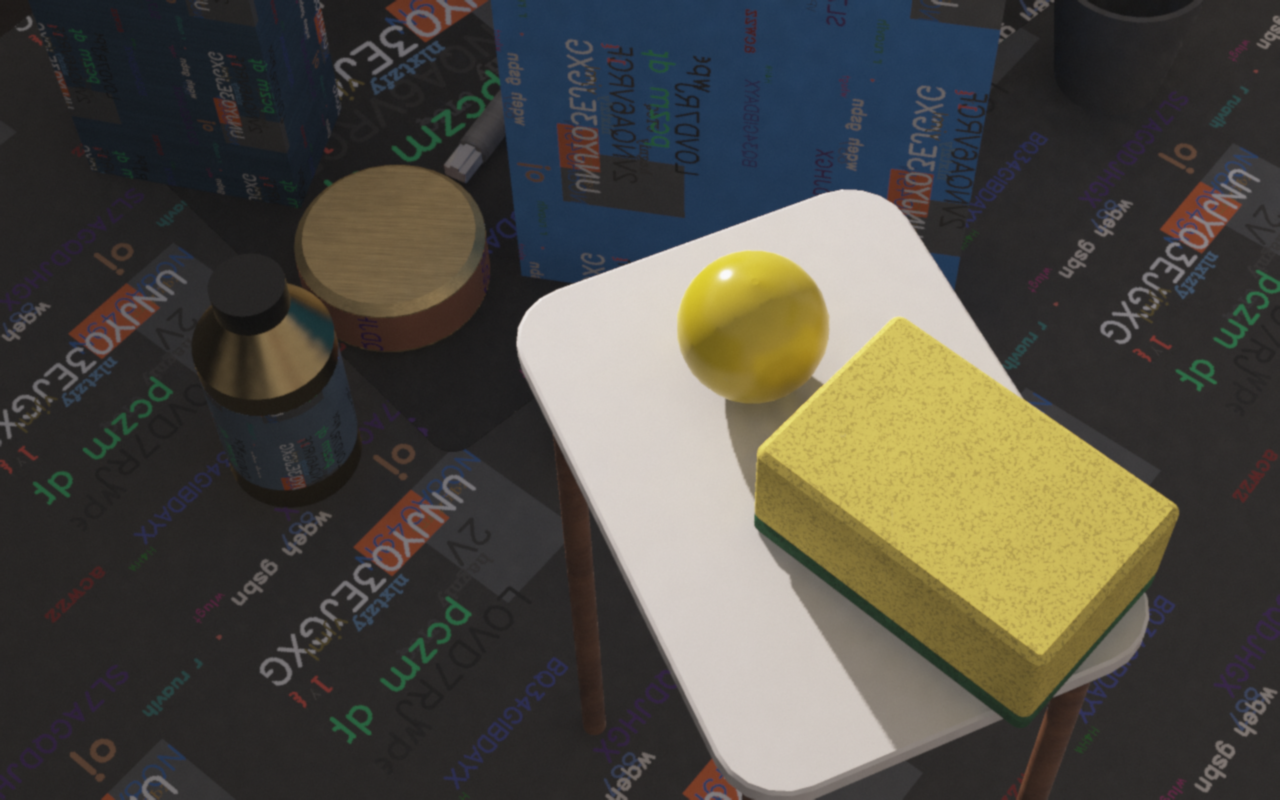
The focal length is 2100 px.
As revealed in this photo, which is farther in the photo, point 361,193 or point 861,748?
point 361,193

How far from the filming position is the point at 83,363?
0.939m

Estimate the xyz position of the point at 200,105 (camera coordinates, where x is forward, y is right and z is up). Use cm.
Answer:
(93.5, -19.6, 13.1)

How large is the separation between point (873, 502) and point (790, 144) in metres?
0.338

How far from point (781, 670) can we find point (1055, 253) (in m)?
0.458

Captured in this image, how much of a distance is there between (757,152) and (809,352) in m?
0.294

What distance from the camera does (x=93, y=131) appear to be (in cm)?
97.1

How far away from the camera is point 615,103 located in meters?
0.847

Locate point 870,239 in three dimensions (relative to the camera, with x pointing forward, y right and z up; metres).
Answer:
(0.631, 0.069, 0.048)

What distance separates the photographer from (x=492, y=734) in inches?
32.97

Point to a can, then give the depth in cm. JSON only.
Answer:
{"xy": [394, 257], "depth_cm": 92.4}

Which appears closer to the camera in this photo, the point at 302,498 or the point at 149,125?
the point at 302,498

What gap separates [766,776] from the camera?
537 mm

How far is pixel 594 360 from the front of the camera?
0.609 meters

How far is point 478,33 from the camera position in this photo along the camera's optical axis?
1.042 meters

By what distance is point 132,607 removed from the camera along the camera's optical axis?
2.860ft

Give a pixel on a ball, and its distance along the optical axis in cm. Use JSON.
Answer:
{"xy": [753, 326], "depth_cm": 56.6}

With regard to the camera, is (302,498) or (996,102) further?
(996,102)

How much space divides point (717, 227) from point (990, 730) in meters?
0.241
